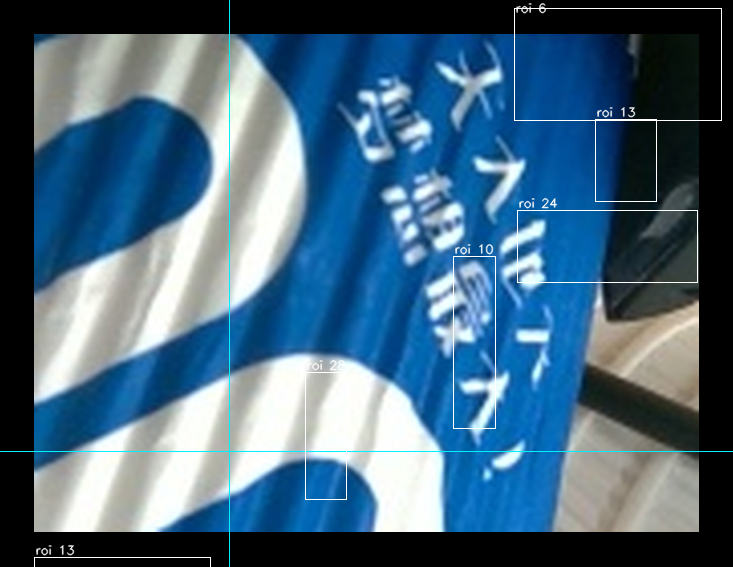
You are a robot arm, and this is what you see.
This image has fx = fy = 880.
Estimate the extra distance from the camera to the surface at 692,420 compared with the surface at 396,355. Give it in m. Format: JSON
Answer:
{"answer_m": 0.075}
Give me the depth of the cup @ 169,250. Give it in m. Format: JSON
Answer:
{"answer_m": 0.051}
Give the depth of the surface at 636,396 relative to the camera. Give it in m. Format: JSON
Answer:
{"answer_m": 0.135}
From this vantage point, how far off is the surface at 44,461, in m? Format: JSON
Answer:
{"answer_m": 0.048}
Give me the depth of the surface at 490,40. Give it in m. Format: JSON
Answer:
{"answer_m": 0.058}
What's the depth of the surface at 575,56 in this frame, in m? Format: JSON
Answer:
{"answer_m": 0.063}
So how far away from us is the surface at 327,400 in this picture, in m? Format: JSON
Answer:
{"answer_m": 0.052}
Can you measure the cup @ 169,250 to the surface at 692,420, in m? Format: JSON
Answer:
{"answer_m": 0.099}
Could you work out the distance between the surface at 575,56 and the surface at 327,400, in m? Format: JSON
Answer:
{"answer_m": 0.031}
